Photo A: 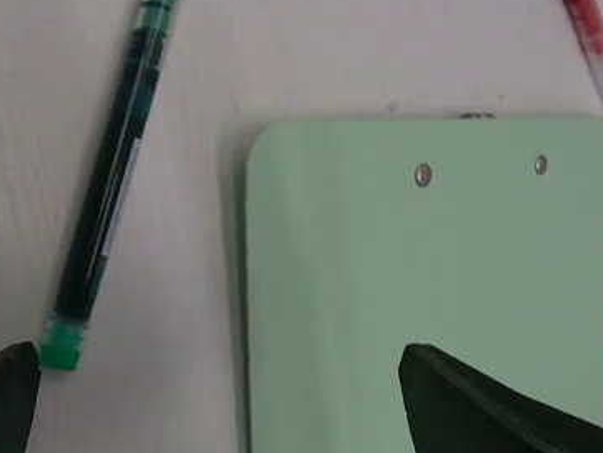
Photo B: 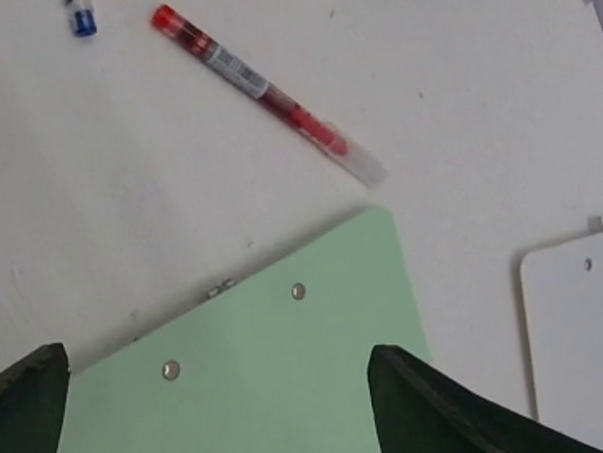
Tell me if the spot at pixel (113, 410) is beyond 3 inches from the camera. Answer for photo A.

Yes.

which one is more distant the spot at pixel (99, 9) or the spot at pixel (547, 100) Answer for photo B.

The spot at pixel (547, 100).

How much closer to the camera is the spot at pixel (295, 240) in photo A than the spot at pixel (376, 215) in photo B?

5.7 inches.

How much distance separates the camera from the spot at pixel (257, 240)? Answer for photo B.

Approx. 11.7 inches.

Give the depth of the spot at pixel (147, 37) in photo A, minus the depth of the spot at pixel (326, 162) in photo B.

-6.5 inches.

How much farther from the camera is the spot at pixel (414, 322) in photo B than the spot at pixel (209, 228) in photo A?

7.0 inches.

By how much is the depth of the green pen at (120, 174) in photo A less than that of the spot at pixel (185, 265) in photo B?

4.5 inches.

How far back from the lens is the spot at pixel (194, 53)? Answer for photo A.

Approx. 6.9 inches.

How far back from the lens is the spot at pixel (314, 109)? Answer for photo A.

Approx. 8.1 inches.

